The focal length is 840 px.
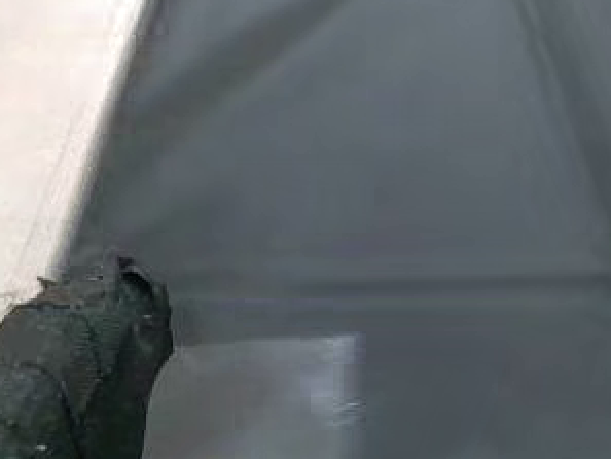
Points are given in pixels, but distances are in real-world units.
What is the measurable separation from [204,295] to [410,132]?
0.093 m

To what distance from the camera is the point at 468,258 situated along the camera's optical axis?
0.235m

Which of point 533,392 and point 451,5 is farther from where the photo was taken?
point 451,5

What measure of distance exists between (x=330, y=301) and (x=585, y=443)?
0.241ft

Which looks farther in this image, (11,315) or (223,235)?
(223,235)

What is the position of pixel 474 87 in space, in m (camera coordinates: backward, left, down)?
(-0.296, -0.061, -0.051)

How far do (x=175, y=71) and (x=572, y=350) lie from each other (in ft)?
0.573

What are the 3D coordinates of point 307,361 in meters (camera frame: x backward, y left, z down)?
(-0.210, -0.001, 0.033)

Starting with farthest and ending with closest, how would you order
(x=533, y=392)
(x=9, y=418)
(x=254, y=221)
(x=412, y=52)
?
(x=412, y=52) > (x=254, y=221) > (x=533, y=392) > (x=9, y=418)

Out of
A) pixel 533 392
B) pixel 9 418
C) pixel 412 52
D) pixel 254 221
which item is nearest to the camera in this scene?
pixel 9 418

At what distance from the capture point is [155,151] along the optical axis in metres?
0.274

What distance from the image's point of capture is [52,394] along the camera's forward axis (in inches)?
2.89

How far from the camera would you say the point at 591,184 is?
0.256 metres

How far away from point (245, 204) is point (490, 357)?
8.8cm

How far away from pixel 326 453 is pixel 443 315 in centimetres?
5.1

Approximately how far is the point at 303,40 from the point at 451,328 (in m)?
0.148

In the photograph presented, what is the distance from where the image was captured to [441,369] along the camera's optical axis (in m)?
0.207

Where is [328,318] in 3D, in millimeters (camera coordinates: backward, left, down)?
(-220, -6, 23)

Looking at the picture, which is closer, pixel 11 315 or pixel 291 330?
pixel 11 315

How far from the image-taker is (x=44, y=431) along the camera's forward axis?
0.232 feet

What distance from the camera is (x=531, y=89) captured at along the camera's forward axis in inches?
11.59

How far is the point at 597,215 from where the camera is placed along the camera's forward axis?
24.6cm

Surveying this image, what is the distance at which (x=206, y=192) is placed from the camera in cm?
25.8
